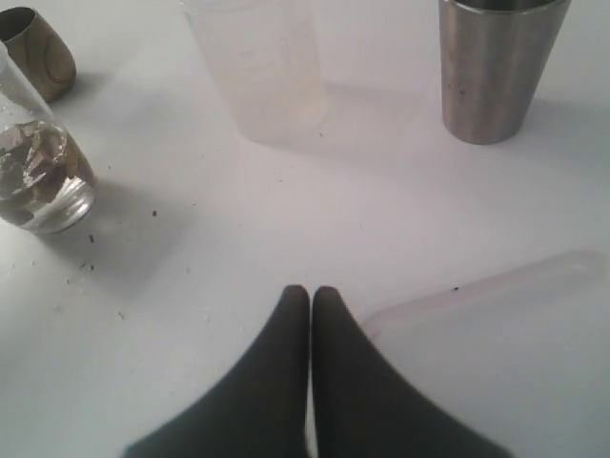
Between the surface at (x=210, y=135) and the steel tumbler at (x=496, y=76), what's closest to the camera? The steel tumbler at (x=496, y=76)
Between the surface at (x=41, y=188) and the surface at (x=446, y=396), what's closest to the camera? The surface at (x=446, y=396)
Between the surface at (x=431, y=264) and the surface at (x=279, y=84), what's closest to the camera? The surface at (x=431, y=264)
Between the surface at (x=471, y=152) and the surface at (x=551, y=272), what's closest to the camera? The surface at (x=551, y=272)
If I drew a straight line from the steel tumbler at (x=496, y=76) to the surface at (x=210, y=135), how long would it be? 253 mm
